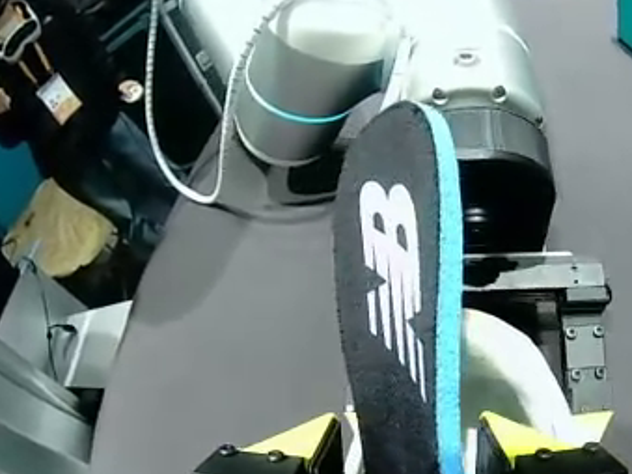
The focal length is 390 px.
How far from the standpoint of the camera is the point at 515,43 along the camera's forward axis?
0.223 metres

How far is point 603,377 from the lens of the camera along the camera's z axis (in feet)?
0.437

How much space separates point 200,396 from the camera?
283 mm

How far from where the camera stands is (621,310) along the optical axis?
17.9 cm

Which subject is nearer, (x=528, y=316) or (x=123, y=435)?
(x=528, y=316)

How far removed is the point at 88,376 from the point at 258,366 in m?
0.715

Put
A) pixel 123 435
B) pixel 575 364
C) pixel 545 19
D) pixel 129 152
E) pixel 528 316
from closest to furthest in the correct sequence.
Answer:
1. pixel 575 364
2. pixel 528 316
3. pixel 123 435
4. pixel 545 19
5. pixel 129 152

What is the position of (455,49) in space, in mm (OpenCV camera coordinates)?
(80, -119, 216)

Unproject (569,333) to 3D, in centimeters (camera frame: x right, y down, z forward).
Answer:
(11.5, 4.3, 15.0)

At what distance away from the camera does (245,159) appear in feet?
1.654

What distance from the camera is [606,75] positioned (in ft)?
1.081

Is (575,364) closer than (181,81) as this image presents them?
Yes

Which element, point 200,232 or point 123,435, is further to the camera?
point 200,232

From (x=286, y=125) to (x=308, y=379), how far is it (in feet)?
0.630

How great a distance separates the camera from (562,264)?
0.516ft

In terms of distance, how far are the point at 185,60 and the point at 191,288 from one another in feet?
5.884

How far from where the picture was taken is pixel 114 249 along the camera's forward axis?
1.855 metres

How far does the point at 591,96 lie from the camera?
316 mm

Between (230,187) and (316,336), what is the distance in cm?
25.9

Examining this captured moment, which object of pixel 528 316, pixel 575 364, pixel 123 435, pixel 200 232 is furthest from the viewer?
pixel 200 232

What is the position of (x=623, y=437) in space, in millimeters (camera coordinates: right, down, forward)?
(152, 102, 136)

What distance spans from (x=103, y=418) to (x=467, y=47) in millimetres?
432
